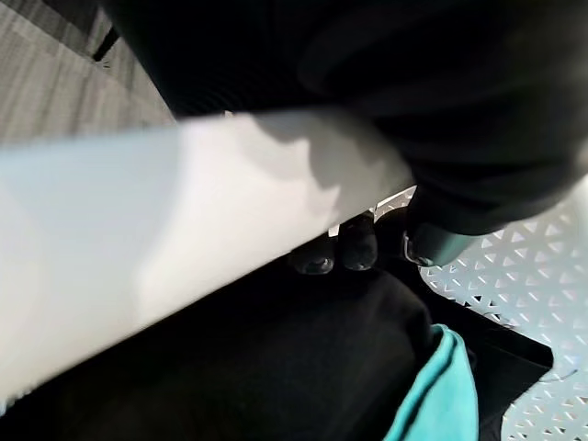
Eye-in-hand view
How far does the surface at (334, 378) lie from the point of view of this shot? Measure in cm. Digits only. 10.4
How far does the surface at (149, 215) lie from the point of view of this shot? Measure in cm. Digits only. 5.3
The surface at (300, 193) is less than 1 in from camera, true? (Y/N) N
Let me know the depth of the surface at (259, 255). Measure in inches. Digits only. 2.8
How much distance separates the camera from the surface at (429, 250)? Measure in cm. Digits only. 10.0
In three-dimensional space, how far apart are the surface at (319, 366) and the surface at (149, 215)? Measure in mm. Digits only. 81
